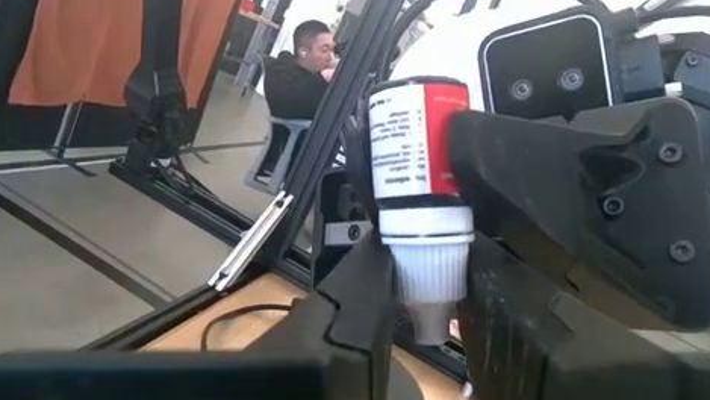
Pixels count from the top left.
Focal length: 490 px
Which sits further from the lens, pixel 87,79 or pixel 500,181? Pixel 87,79
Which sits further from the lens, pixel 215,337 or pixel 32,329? Pixel 32,329
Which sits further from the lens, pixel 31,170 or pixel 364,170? Pixel 31,170
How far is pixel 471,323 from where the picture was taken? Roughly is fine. 95 mm
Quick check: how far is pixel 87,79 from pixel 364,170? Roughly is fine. 2930 mm
